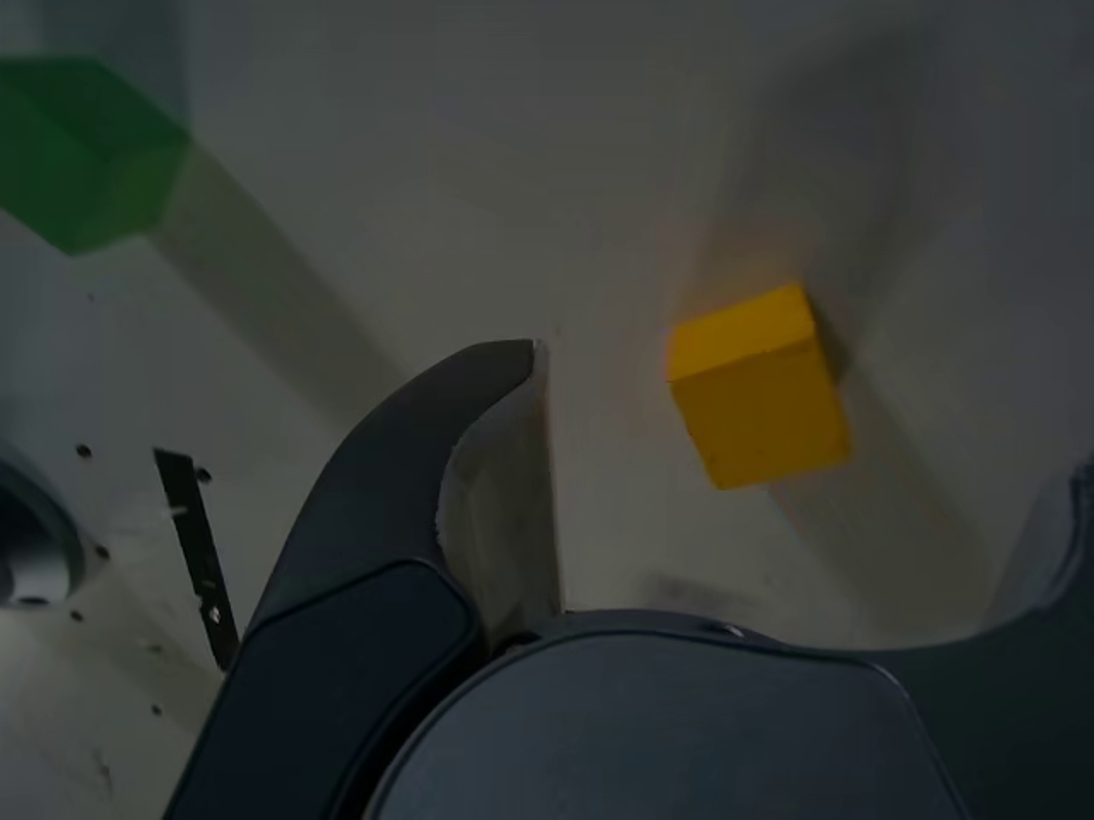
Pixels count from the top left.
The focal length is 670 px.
- the green cube near (86, 152) camera depth: 193 mm
- the yellow cube near (756, 385) camera depth: 177 mm
- object width the yellow cube near (756, 385): 41 mm
- distance the yellow cube near (756, 385) to the green cube near (86, 152): 203 mm
